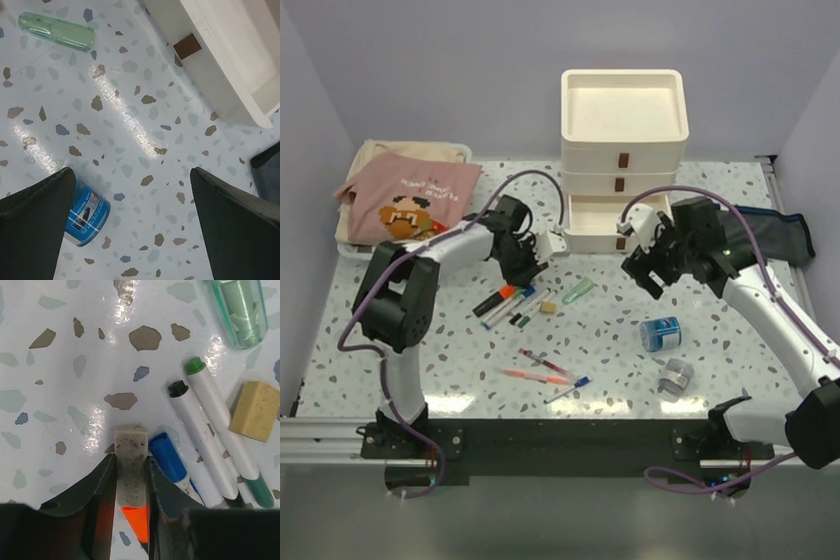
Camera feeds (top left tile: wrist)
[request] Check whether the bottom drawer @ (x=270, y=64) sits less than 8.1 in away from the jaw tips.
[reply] no
